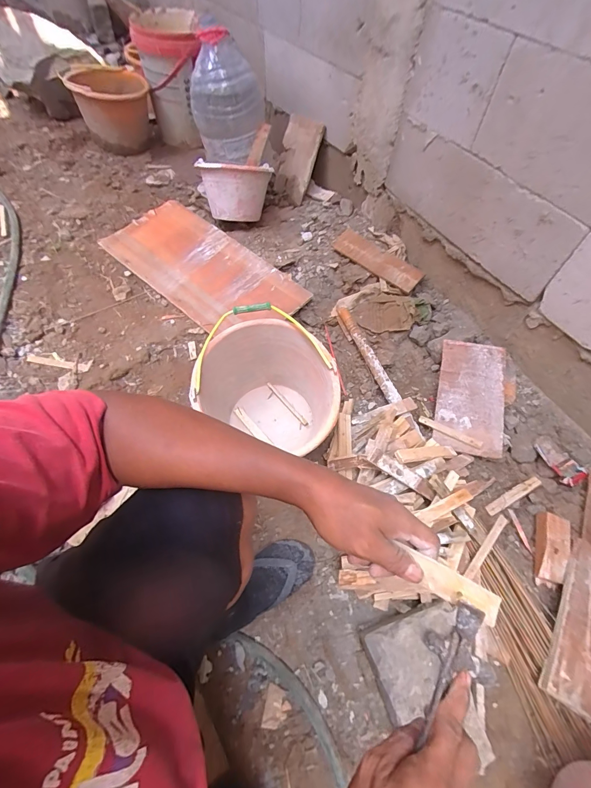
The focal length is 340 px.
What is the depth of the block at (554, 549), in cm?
75.5
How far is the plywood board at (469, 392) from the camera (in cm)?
90.7
